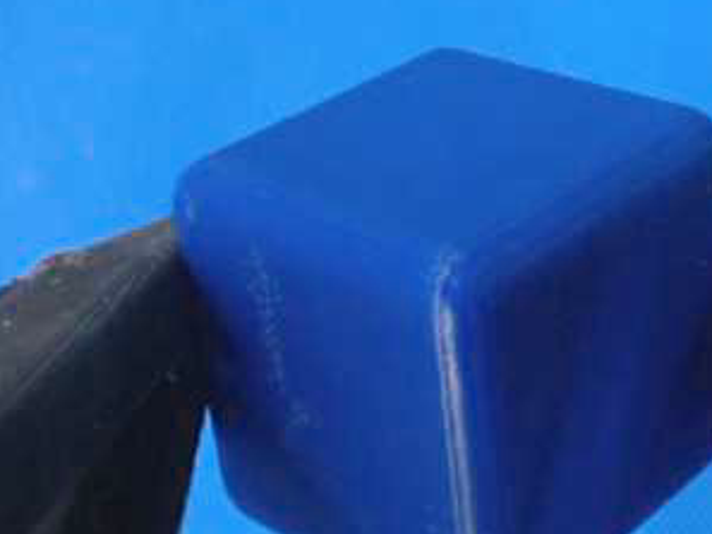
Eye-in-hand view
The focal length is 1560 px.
sensor-to-point (499, 496) distance:
12.3cm.
the block @ (466, 329) distance to camera:
11.6cm.
